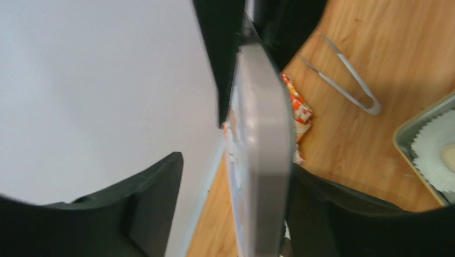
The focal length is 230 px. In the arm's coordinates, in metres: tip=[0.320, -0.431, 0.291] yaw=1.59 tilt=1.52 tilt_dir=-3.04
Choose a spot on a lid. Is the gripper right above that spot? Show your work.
Lid: pixel (263, 160)
Where the gripper would land: (408, 223)
Gap right in the picture ≈ 0.063 m, ignoring height (the point only appears left of the landing spot because of the viewpoint)
Gap up in the picture ≈ -0.036 m, ignoring height (the point only appears above the landing spot because of the viewpoint)
Picture right, in the arm's axes = (cos(yaw), sin(yaw)) = (cos(1.59), sin(1.59)) = (-0.019, 1.000)
Picture up, in the arm's axes = (-sin(yaw), cos(yaw)) = (-1.000, -0.019)
Move = gap right · picture right + gap up · picture up = 0.063 · (-0.019, 1.000) + (-0.036) · (-1.000, -0.019) = (0.035, 0.064) m
Target = tip + move = (0.320, -0.431) + (0.035, 0.064) = (0.355, -0.367) m
Length of the move = √(0.035² + 0.064²) = 0.073 m
Lined up (within 0.02 m)? 0.073 ≥ 0.02, so no
